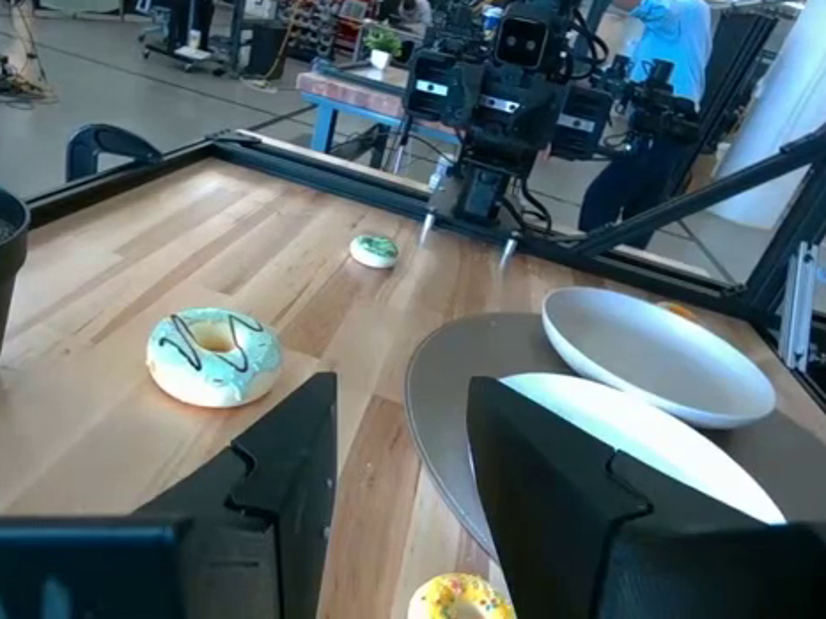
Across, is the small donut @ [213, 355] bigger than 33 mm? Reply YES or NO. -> YES
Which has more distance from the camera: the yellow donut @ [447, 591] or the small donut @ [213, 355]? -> the small donut
